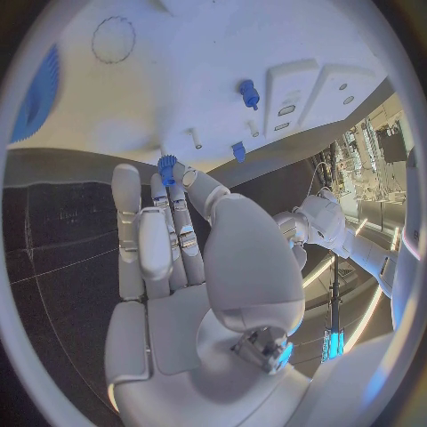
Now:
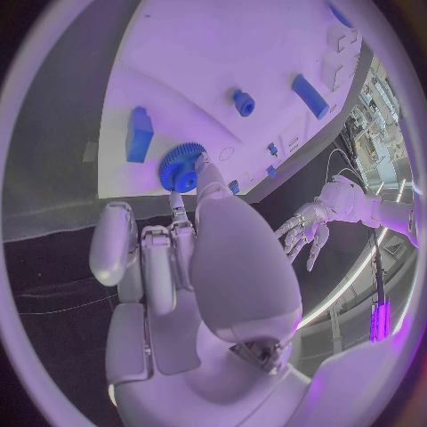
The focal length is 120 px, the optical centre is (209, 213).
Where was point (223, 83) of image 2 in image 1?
moved
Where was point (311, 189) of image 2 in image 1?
[280, 196]
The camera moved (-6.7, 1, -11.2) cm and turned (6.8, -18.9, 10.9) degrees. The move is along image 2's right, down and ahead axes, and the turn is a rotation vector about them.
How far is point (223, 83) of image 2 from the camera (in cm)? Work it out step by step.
In image 1: it moved, so can't triangulate
Depth ≈ 7.5 cm
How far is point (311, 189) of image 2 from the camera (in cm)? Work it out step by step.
In image 1: (280, 196)
Lens distortion: too large to triangulate
Depth ≈ 54.6 cm
